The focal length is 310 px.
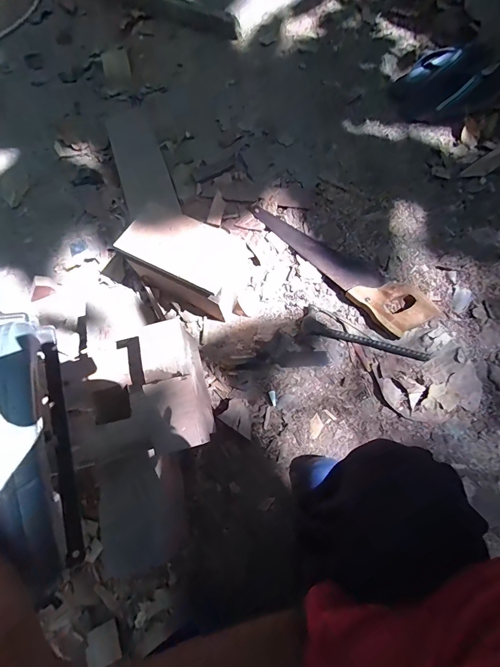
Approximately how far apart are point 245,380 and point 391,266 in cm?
43.8

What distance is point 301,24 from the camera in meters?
1.020

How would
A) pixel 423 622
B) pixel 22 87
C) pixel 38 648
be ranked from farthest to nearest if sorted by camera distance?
1. pixel 22 87
2. pixel 423 622
3. pixel 38 648

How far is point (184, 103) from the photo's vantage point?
946mm

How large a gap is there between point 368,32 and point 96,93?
0.877 metres

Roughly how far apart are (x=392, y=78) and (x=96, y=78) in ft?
3.003

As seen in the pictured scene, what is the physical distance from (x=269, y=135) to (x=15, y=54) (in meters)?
0.918

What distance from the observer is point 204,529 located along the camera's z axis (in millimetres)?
594

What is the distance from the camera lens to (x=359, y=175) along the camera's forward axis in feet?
2.698

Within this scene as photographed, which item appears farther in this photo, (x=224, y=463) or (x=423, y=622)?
(x=224, y=463)

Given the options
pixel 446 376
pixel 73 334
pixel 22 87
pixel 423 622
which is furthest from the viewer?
pixel 22 87

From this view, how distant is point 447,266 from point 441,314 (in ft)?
0.414

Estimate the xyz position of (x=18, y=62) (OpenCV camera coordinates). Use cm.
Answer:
(-75.9, -88.6, 102.4)

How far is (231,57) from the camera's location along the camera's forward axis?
3.186 ft

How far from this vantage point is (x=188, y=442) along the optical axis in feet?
1.341

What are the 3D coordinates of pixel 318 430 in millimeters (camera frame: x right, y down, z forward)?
(142, 201, 649)

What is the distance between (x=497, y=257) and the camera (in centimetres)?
72.2

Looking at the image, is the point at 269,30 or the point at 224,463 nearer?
the point at 224,463

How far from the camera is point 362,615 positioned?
0.222 metres

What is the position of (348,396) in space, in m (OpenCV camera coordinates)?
(0.210, 0.133, 0.665)

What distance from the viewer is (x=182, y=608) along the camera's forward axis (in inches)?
22.14

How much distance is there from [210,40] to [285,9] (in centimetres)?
27.5
